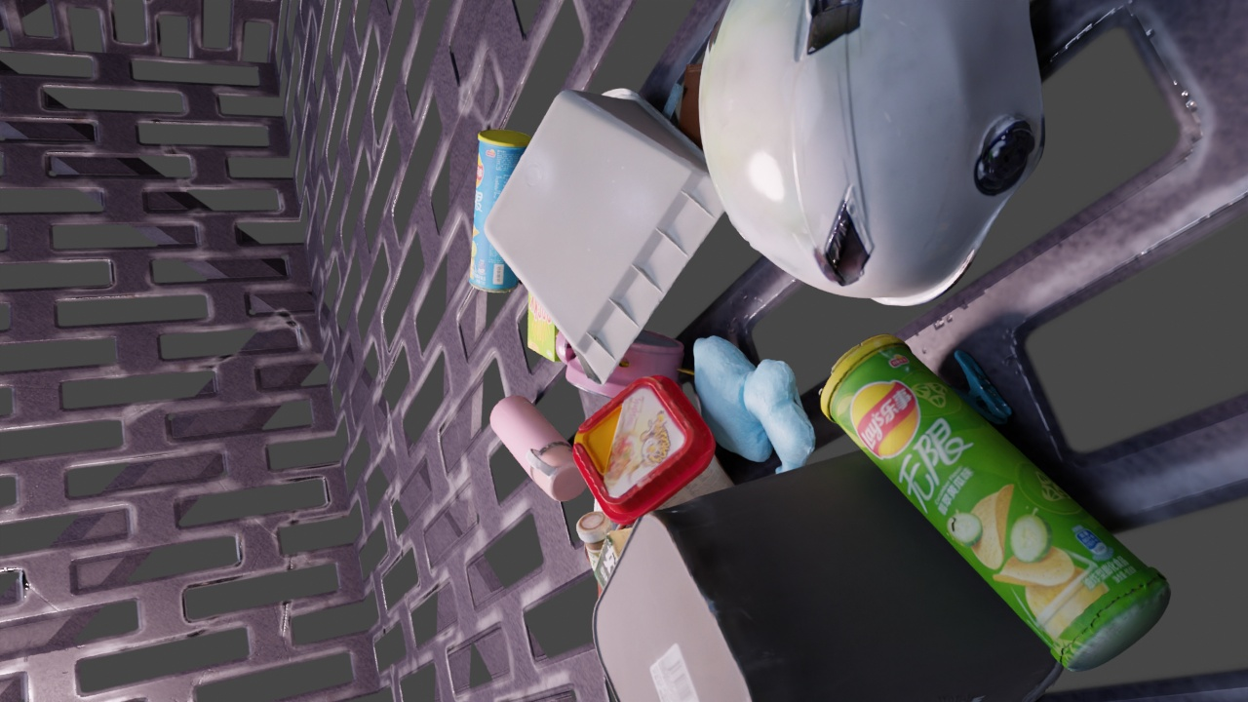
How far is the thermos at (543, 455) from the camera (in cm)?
116.4
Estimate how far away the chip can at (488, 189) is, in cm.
121.7
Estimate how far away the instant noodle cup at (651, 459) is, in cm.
81.1
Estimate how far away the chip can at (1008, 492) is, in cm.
53.3
